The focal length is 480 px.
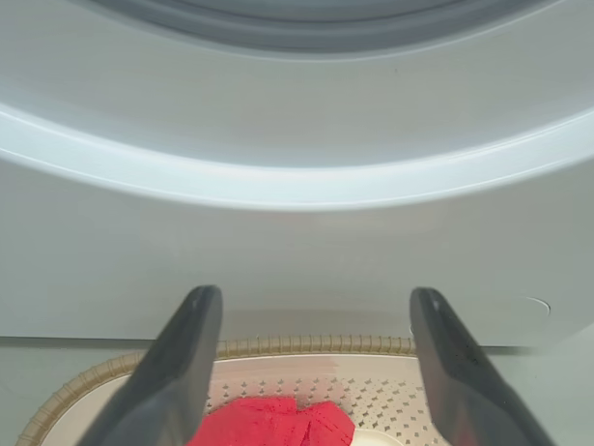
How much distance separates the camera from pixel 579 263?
0.282 metres

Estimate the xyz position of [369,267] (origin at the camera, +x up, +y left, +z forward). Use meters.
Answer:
(-0.026, -0.043, 0.276)

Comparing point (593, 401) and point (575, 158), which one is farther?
point (593, 401)

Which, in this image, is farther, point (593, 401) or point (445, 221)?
point (593, 401)

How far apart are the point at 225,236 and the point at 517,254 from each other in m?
0.166

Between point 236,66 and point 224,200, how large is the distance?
0.208ft

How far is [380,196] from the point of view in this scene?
21.7cm

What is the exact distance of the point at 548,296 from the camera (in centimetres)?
32.5

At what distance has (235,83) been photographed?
187mm

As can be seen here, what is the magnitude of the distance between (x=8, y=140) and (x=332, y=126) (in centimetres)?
13.0

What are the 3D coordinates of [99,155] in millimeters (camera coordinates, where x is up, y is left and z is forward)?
(29, 84, 205)

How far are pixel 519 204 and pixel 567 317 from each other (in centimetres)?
18.7

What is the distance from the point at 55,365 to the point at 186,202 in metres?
0.239

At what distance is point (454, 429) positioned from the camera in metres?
0.074

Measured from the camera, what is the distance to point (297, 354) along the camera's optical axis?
0.270 meters

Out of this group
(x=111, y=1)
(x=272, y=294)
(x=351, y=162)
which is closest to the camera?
(x=111, y=1)

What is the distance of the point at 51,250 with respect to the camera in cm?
25.3

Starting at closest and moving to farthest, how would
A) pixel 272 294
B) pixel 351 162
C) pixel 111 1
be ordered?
pixel 111 1, pixel 351 162, pixel 272 294

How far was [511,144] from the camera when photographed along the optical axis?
0.201 metres

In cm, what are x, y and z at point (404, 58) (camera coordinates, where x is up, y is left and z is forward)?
(6.2, -4.1, 17.6)

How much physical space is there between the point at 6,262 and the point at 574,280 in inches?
13.45

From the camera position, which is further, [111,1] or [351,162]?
[351,162]

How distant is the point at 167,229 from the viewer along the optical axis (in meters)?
0.238
